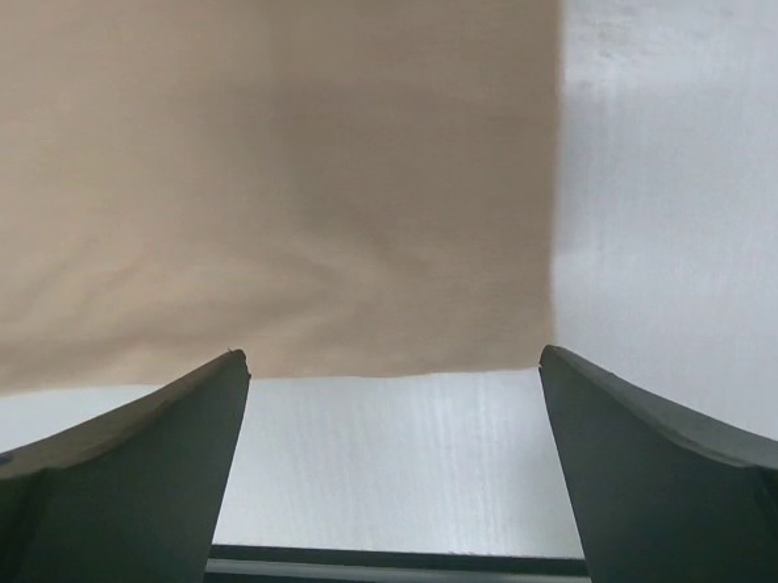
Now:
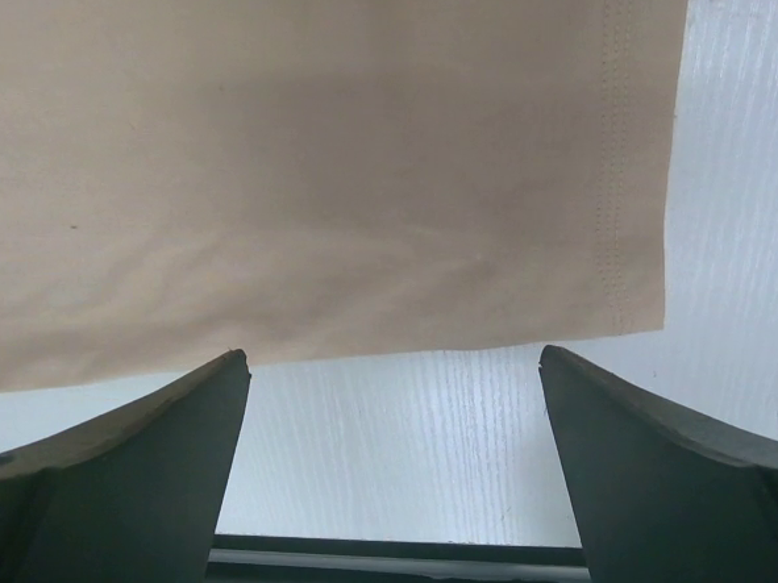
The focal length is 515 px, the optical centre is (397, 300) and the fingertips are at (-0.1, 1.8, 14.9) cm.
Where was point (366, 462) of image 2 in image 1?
[368, 472]
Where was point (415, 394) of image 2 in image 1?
[419, 404]
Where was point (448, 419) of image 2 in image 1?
[452, 429]
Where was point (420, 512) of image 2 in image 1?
[421, 523]
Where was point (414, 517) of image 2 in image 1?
[414, 528]
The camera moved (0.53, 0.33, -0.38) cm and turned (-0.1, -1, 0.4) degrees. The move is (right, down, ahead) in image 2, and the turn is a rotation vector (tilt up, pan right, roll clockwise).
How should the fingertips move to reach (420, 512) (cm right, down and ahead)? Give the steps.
Match in image 1: (421, 523)
Lens distortion: small, but the parallax is too slight for a reliable depth
Estimated depth ~ 26.2 cm
Right of the camera = (x - centre x) * depth / focal length = (420 - 397) * 26.2 / 515 = 1.2 cm
Down from the camera = (y - centre y) * depth / focal length = (512 - 300) * 26.2 / 515 = 10.8 cm
From the fingertips = (right, down, depth) - fingertips = (1.2, 10.8, 26.2) - (-0.1, 1.8, 14.9) = (1.3, 9.0, 11.3) cm
If I closed now, would that point be between the fingertips? no
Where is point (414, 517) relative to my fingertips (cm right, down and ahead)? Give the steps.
Match in image 1: (414, 528)
Lens distortion: small
Corrected for the turn = (414, 528) rotated by (0.1, 1, -0.4) degrees = (425, 527)
Disparity in x = 425 - 414 = 11 px
Pixels from centre = 425 - 397 = 28 px
Depth = (focal length * move right - pixels from centre * move ahead) / disparity = (515 * 0.53 - 28 * (-0.38)) / 11 = (272.95 - (-10.64)) / 11 = 283.59 / 11 = 25.8 cm
Right of the camera = (x - centre x) * depth / focal length = (414 - 397) * 25.8 / 515 = 0.9 cm
Down from the camera = (y - centre y) * depth / focal length = (517 - 300) * 25.8 / 515 = 10.9 cm
From the fingertips = (right, down, depth) - fingertips = (0.9, 10.9, 25.8) - (-0.1, 1.8, 14.9) = (1.0, 9.1, 10.9) cm
If I closed now, would that point be between the fingertips? no
